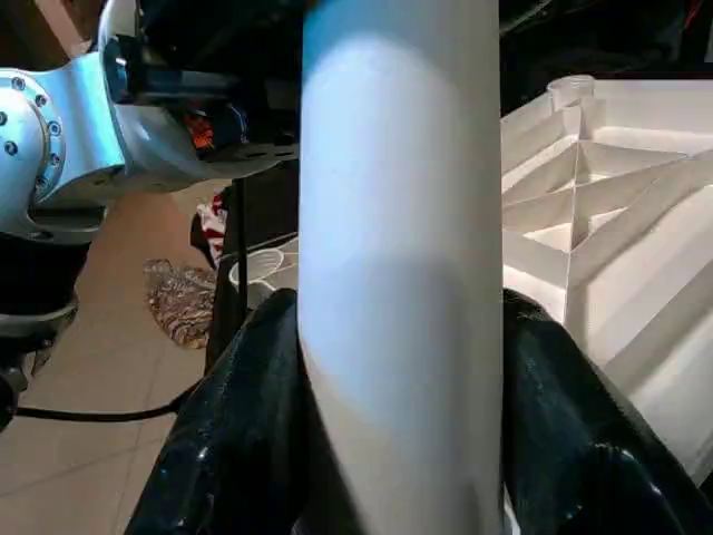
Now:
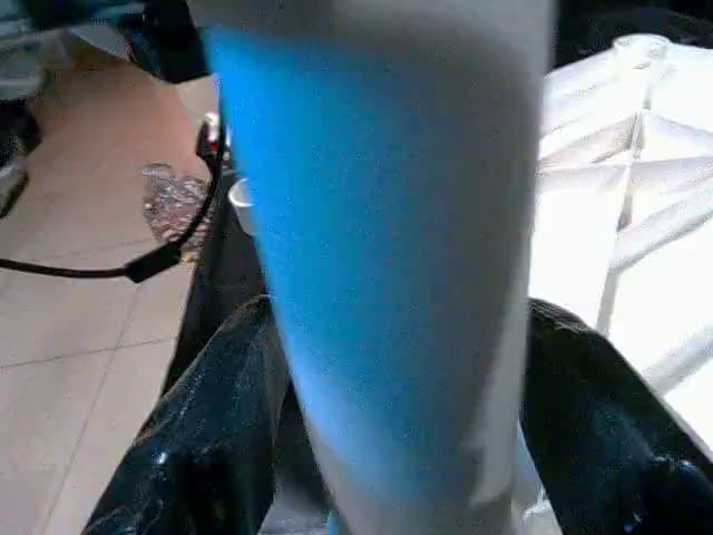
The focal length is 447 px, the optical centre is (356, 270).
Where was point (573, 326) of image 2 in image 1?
on the gripper
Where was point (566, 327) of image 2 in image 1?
on the gripper
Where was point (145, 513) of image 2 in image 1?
on the gripper
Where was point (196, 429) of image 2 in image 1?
on the gripper
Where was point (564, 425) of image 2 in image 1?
on the gripper
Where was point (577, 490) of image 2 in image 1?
on the gripper
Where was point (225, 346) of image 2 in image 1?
on the gripper
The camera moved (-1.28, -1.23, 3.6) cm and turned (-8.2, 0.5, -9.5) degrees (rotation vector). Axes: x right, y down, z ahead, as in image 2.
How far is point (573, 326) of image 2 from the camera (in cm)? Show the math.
In image 1: it moves with the camera, so can't triangulate
Depth: about 8.3 cm
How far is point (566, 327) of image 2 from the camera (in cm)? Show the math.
In image 1: it moves with the camera, so can't triangulate
Depth: about 8.3 cm
